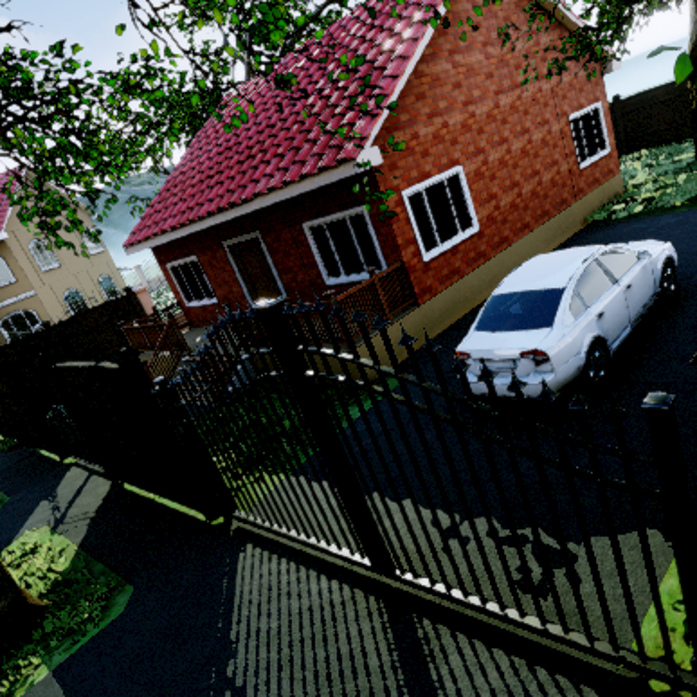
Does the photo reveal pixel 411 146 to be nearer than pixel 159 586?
No

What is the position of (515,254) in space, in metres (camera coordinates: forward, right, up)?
(13.52, 4.00, 2.19)

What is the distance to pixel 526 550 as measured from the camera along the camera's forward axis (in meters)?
5.16

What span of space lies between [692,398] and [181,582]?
6403 millimetres

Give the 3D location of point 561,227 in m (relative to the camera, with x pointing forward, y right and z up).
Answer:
(14.86, 5.58, 3.12)

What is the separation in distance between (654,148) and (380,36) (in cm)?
1483

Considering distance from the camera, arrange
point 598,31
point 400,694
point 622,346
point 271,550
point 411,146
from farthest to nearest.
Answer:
1. point 411,146
2. point 622,346
3. point 271,550
4. point 598,31
5. point 400,694

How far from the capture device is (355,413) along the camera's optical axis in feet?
31.4

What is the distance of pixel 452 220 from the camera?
12082mm

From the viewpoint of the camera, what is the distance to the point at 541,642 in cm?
423

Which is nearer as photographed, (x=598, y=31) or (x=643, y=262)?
(x=598, y=31)

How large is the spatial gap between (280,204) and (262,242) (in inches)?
53.1

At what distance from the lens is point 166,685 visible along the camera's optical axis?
5.45 meters

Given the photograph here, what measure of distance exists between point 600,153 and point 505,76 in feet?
15.5

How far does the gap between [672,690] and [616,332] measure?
5.07 m

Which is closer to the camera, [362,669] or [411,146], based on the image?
[362,669]

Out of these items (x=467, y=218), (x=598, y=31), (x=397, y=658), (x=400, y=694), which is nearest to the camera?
(x=400, y=694)

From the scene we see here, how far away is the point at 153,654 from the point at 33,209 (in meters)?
6.47

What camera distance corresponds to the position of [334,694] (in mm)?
4558

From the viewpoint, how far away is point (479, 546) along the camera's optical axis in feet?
13.9

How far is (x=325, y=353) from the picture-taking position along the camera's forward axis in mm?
4461

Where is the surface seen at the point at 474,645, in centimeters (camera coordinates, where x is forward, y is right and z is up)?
(445, 103, -241)

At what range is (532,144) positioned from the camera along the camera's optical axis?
46.0 feet
